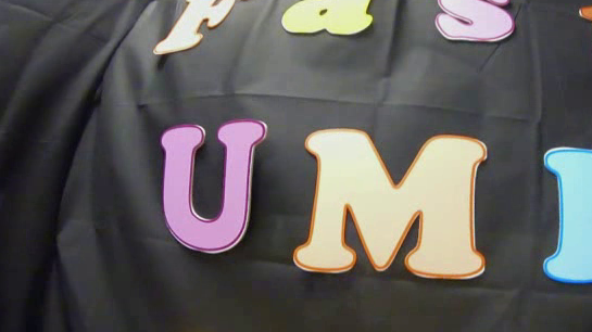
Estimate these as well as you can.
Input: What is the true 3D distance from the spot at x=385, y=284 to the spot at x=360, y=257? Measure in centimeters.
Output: Approximately 7.6 centimeters
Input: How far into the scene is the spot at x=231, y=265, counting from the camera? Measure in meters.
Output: Approximately 0.697 meters
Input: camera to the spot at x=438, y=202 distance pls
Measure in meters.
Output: Approximately 0.608 meters
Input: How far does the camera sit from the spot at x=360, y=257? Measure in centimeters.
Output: Approximately 62.3 centimeters
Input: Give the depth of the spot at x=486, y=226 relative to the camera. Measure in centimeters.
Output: Approximately 57.0 centimeters
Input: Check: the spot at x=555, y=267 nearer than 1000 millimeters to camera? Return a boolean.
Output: True
